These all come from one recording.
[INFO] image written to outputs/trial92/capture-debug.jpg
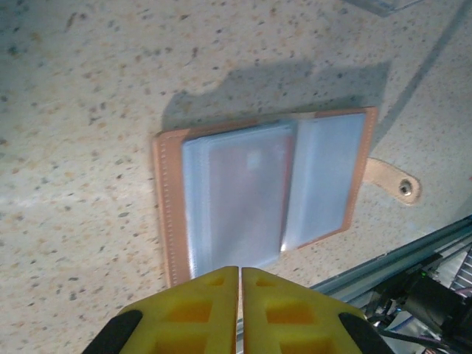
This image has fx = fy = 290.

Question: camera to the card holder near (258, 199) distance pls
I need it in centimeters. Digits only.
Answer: 16.9

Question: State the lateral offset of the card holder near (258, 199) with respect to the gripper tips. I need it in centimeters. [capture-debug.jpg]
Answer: right 1.0

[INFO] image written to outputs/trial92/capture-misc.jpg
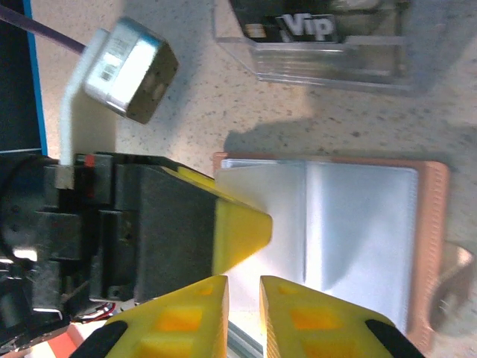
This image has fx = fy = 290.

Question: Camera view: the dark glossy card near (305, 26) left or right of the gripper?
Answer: right

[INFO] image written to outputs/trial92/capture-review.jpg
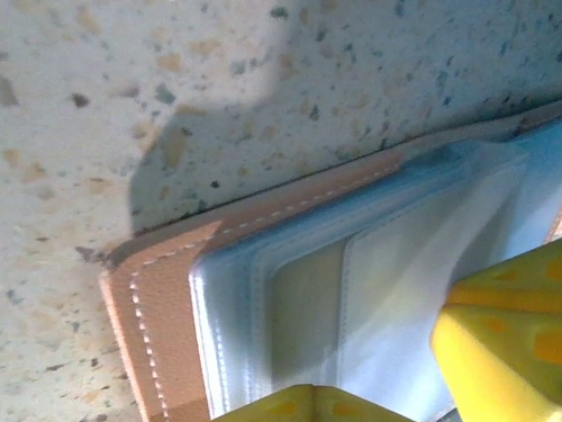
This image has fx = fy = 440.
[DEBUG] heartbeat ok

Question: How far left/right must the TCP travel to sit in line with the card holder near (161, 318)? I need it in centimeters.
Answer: left 2.4

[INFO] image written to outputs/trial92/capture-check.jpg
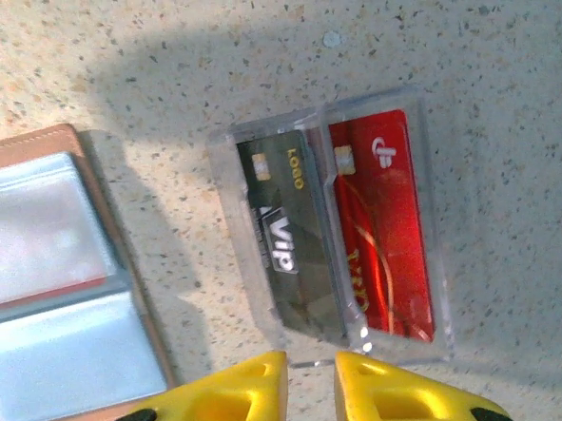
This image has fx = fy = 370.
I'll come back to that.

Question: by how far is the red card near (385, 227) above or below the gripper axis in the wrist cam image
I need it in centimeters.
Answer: up 1.1

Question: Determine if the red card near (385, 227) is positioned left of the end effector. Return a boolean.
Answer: False

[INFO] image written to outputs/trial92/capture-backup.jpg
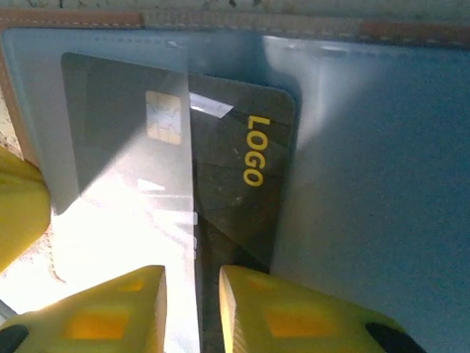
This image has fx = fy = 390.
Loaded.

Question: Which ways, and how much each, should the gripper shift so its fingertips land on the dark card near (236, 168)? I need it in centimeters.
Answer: right 0.9, up 2.9 and forward 0.5

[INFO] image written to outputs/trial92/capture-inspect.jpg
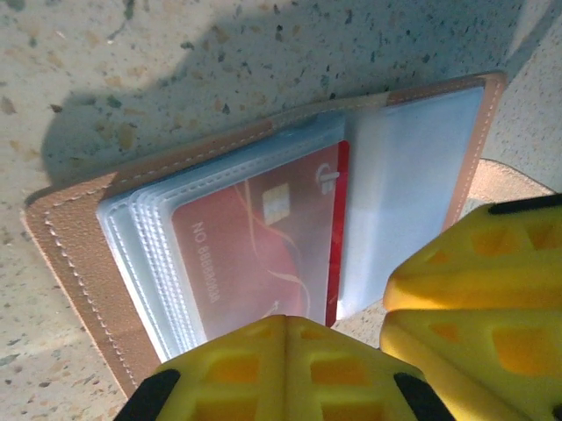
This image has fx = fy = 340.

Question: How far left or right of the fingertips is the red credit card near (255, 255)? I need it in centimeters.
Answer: left 0.9

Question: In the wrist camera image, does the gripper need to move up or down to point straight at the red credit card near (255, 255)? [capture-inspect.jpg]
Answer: up

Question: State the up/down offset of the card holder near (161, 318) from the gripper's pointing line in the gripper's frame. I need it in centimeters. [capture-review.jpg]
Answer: up 3.1

